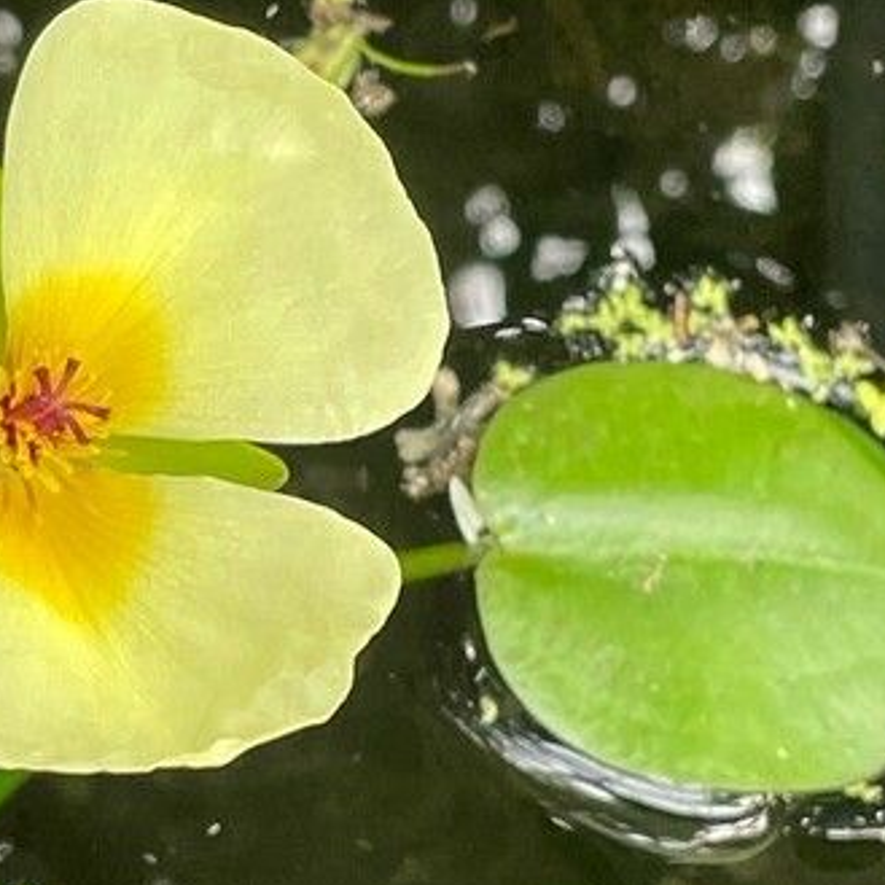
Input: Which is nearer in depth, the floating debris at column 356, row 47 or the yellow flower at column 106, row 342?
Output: The yellow flower is closest.
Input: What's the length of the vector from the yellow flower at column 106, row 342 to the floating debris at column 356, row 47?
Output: roughly 8.1 cm
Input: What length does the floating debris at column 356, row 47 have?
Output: About 1.8 cm.
